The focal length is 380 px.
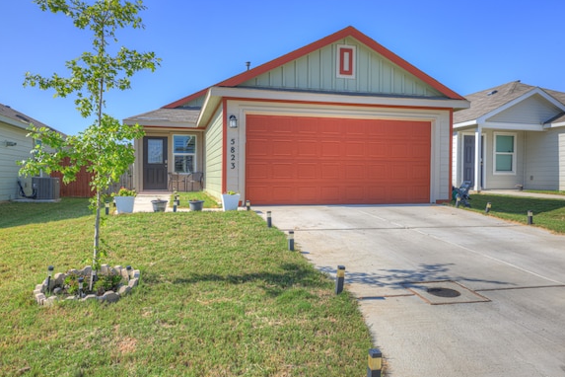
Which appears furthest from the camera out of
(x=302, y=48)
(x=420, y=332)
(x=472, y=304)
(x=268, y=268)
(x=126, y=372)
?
(x=302, y=48)

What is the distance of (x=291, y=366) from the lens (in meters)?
2.73

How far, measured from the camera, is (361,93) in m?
11.2

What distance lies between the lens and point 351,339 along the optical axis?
10.3 feet

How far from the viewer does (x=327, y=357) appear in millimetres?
2846

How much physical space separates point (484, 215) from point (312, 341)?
841 centimetres

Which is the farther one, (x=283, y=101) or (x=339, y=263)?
(x=283, y=101)

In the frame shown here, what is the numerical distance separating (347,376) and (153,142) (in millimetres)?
16288

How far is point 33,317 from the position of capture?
361 centimetres

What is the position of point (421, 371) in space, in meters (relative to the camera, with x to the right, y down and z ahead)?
(1.01, 1.33, 2.72)

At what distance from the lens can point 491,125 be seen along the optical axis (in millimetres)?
15559

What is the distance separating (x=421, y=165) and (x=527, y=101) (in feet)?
27.5

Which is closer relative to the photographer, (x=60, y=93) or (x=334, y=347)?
(x=334, y=347)

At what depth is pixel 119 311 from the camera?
12.2ft

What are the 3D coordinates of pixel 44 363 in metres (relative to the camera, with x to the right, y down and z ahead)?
(-1.74, 1.28, 2.83)

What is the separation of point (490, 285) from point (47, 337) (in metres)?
4.66

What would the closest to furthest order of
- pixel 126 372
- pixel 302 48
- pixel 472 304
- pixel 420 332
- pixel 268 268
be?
pixel 126 372, pixel 420 332, pixel 472 304, pixel 268 268, pixel 302 48

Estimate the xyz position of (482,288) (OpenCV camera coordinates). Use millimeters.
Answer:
(2371, 1184, 4401)

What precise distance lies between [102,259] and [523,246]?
6744mm

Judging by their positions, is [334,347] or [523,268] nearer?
[334,347]

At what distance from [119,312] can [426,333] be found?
113 inches

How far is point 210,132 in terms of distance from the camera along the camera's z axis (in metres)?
14.2

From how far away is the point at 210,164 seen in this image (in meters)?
14.2
